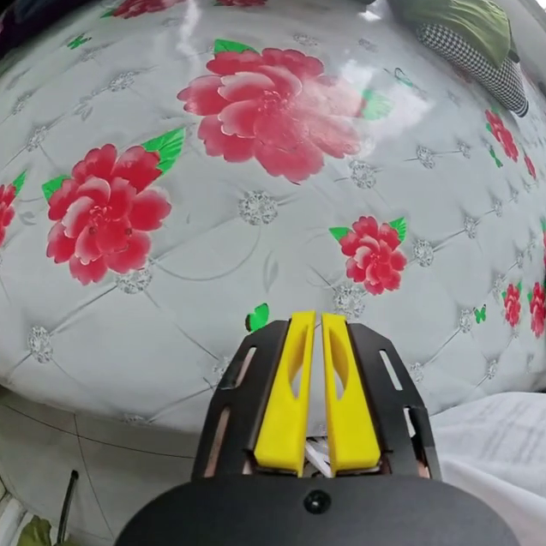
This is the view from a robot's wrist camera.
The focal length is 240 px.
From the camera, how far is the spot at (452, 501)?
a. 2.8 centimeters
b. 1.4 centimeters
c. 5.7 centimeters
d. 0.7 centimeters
a
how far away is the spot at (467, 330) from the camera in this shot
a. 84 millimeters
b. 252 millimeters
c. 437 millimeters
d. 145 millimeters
b
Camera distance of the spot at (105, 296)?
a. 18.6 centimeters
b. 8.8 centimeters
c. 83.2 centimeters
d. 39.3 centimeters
a
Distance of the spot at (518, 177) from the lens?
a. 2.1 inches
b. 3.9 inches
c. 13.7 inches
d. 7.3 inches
c
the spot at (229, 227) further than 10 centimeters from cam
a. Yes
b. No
a
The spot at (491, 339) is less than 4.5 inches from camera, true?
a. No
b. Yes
a
